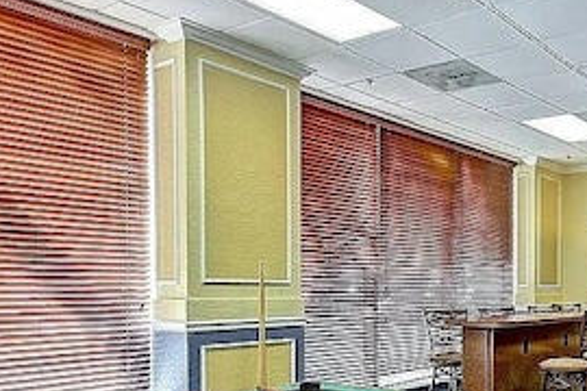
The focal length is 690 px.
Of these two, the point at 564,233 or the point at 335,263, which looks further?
the point at 564,233

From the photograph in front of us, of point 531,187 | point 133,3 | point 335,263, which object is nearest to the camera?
point 133,3

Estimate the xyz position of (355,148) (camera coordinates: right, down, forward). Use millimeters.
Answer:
(575, -406, 6324)

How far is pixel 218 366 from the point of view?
463 cm

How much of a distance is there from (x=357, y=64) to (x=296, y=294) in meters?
1.73

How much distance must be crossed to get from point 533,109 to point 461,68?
130cm

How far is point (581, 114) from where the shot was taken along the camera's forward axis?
20.1 feet

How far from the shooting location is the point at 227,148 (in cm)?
485

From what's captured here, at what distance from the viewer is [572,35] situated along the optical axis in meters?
4.36

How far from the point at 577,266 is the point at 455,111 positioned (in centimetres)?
343

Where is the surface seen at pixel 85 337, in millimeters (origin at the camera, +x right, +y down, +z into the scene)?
(-1207, 873, 4446)

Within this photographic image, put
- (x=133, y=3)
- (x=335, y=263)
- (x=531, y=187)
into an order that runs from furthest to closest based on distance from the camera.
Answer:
1. (x=531, y=187)
2. (x=335, y=263)
3. (x=133, y=3)

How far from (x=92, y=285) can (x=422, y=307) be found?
3373 millimetres

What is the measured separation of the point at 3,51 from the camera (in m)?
4.35

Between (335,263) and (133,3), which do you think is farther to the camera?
(335,263)

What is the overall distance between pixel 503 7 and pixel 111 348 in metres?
3.14

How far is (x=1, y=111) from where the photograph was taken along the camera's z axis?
14.1 ft

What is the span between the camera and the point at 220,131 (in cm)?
483

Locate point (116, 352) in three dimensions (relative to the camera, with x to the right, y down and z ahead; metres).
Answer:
(-1.07, 1.00, 4.57)

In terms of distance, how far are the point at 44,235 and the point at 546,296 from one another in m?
6.05

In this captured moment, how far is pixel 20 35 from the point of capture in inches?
174

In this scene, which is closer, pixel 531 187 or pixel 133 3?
pixel 133 3

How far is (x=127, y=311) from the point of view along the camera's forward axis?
4651 millimetres
